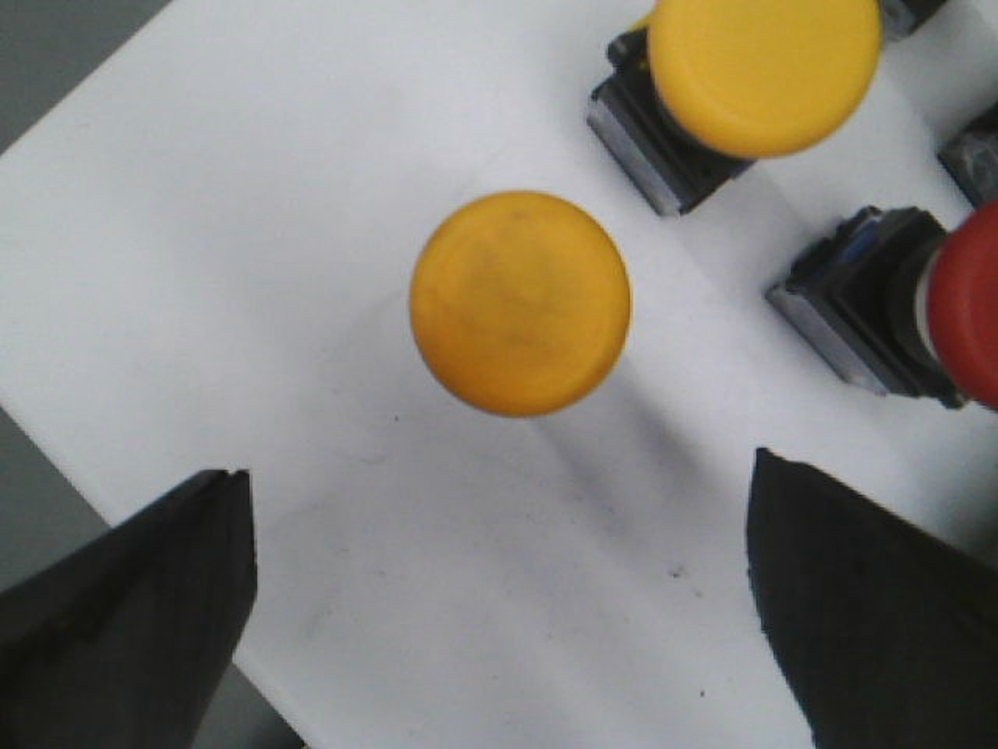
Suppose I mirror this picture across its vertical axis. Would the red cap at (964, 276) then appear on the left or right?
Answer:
left
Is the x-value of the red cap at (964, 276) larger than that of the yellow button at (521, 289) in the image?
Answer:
yes
